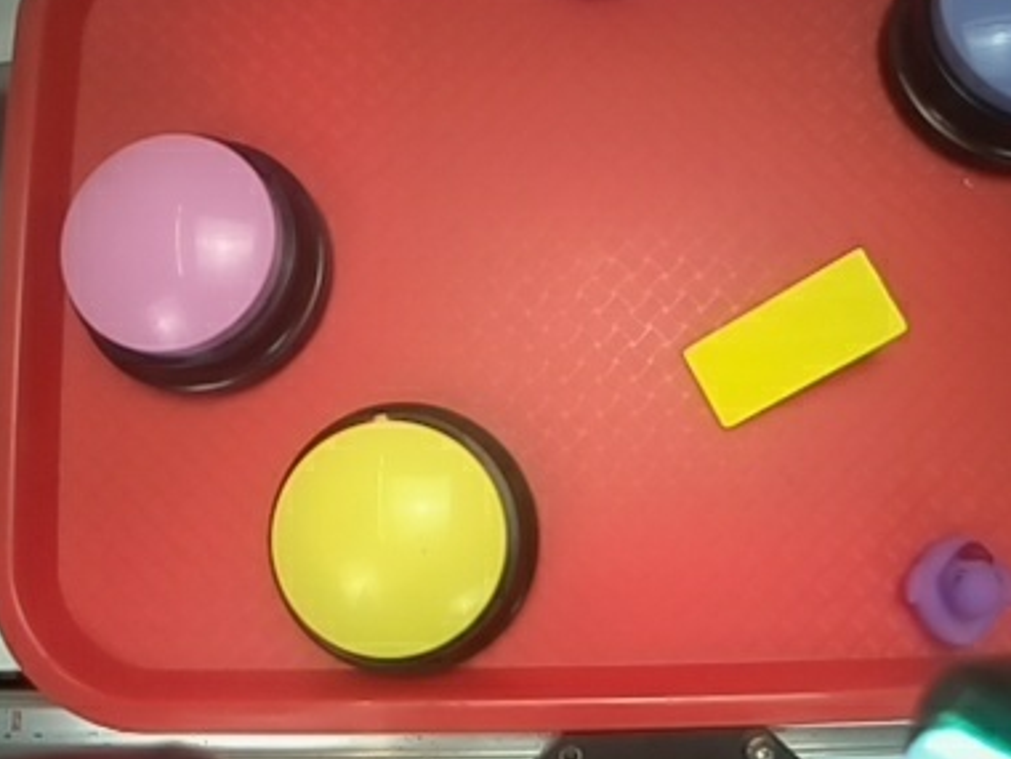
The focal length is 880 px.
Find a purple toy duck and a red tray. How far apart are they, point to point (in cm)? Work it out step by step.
Purple toy duck: at (961, 592), depth ≈ 28.4 cm
Red tray: at (581, 177), depth ≈ 30.3 cm
Gap in the image plane ≈ 18.8 cm
Depth gap = 30.3 - 28.4 = 1.9 cm
Straight-line distance = √(gap in the image plane² + depth gap²) = √(18.8² + 1.9²) = 18.9 cm
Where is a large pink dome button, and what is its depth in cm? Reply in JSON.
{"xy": [182, 254], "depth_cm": 26.5}
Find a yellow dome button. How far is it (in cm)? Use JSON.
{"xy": [395, 536], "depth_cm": 25.8}
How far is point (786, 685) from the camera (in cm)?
28.3
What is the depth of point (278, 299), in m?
0.276
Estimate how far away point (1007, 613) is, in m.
0.291
